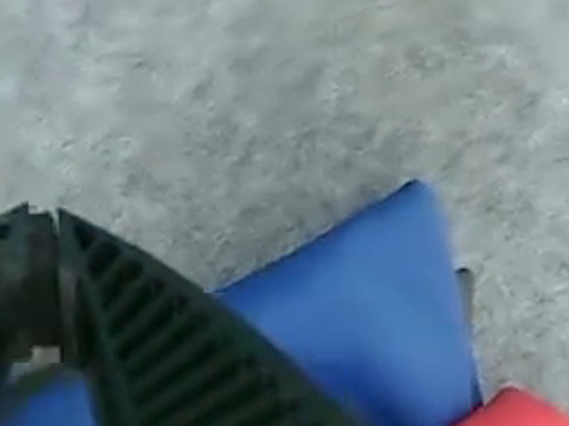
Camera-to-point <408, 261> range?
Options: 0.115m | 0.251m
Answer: 0.251m
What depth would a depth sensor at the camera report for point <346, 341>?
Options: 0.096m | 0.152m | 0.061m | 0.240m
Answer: 0.240m
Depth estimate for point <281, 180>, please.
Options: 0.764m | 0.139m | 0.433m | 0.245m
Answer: 0.245m
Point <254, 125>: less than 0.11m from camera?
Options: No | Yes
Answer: No
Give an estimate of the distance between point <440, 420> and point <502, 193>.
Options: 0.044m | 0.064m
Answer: 0.064m
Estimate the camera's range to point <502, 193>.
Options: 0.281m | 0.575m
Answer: 0.281m
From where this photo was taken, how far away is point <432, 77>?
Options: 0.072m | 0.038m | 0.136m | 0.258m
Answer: 0.258m
